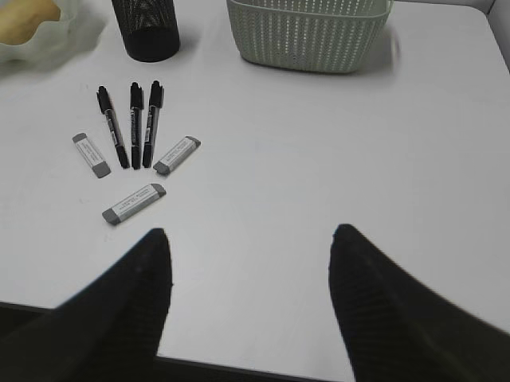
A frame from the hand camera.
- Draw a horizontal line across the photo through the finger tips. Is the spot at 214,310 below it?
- yes
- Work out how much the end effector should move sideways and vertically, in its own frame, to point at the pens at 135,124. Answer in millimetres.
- 126 mm to the left / 57 mm down
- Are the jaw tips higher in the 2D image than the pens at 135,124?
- no
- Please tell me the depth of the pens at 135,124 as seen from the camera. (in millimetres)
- approximately 444 mm
